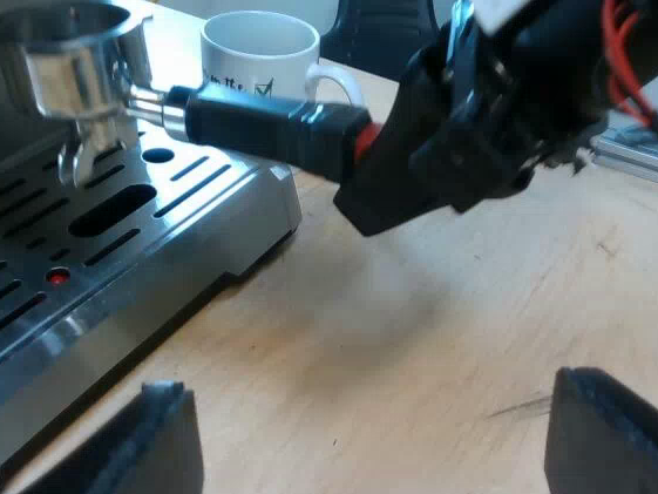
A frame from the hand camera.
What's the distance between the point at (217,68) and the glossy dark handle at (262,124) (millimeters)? That's roughly 218 millimeters.
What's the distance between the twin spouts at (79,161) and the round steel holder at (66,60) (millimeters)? That's roughly 58 millimeters.
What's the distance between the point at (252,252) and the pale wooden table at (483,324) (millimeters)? That's roughly 142 millimeters.
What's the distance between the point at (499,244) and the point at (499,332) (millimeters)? That's roughly 89 millimeters.
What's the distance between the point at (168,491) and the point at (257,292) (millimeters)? That's roughly 322 millimeters.
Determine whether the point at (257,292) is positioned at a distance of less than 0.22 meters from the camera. No.
